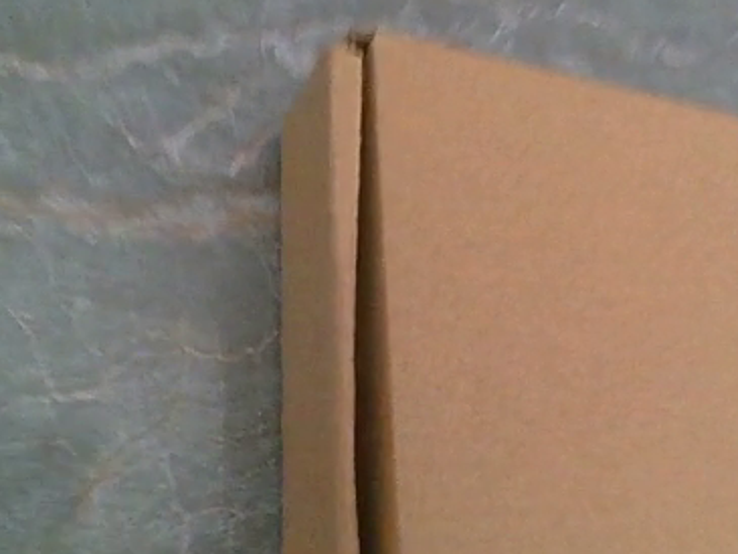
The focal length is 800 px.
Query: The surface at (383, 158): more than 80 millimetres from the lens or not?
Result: yep
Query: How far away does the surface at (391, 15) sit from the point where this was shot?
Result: around 20.6 centimetres
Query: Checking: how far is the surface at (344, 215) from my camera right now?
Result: around 14.5 centimetres
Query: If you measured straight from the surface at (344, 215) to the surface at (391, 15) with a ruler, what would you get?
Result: around 8.2 centimetres
